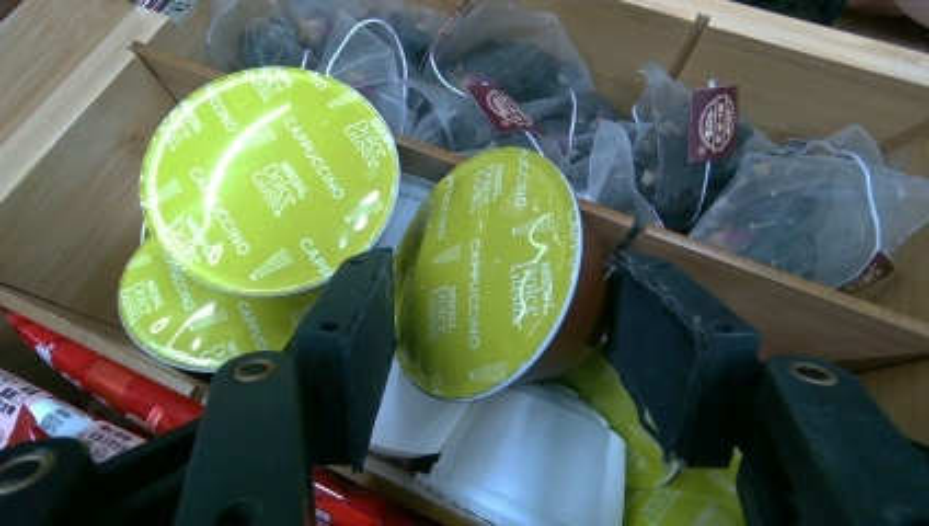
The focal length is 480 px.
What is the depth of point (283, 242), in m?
0.097
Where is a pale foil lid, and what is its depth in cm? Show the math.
Pixel: (268, 187)
Endpoints: (172, 253), (369, 103)
Apparent size = √((369 − 172)² + (253 − 103)²) = 248 px
Physical size ≈ 5.2 cm
Depth = focal length × physical size / apparent size = 480 × 5.2 / 248 = 10.1 cm
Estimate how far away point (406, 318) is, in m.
0.094
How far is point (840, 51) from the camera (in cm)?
12.6
